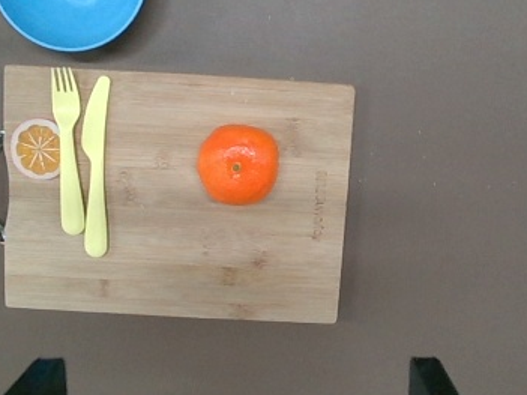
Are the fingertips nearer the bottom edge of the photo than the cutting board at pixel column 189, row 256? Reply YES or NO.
YES

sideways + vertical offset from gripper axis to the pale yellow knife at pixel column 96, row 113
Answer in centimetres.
16 cm to the left; 6 cm up

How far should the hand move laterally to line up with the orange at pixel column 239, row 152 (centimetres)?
2 cm to the left

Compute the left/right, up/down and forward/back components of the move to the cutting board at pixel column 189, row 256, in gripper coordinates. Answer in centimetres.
8 cm to the left; 8 cm down; 40 cm forward

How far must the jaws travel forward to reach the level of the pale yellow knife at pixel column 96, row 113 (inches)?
about 15 in

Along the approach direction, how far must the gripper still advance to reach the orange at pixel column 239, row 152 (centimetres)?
about 34 cm

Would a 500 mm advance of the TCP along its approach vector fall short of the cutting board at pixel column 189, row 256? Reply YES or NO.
NO

